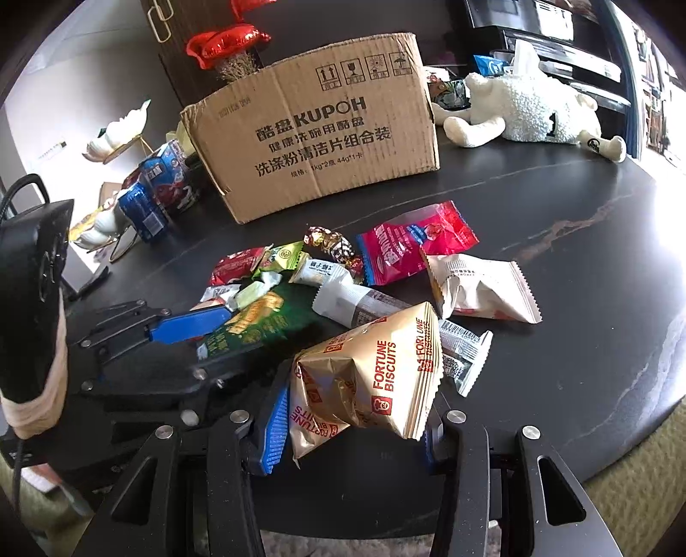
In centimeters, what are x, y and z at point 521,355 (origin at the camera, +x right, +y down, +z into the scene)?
(9.2, 3.2, 11.5)

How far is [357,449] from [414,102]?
26.6 centimetres

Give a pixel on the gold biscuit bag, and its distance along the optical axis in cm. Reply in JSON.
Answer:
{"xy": [368, 377], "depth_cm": 7.9}

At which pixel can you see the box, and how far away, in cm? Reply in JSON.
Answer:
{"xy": [317, 128], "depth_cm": 20.5}

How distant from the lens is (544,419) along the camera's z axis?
0.091 metres

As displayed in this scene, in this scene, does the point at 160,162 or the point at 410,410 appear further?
the point at 160,162

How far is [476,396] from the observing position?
4.36 inches

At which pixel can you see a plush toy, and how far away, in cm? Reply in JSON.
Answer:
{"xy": [532, 115], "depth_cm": 22.8}

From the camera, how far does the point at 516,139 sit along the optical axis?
0.878ft

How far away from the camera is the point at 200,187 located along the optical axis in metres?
0.426

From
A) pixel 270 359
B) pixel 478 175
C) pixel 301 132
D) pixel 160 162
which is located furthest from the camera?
pixel 160 162

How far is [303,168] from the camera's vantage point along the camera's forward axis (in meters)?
0.235

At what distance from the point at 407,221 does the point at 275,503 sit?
0.600 feet

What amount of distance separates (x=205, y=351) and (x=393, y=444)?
11.9 centimetres

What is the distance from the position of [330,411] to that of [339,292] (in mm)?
79

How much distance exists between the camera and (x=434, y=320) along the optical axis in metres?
0.110

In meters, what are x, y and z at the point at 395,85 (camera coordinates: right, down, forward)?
(0.043, -0.183, 0.174)

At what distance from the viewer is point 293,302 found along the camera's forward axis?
174mm

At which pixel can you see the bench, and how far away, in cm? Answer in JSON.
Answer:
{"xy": [557, 205], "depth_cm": 17.6}

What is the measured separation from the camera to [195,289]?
0.769ft

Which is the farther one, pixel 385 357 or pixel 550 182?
pixel 550 182
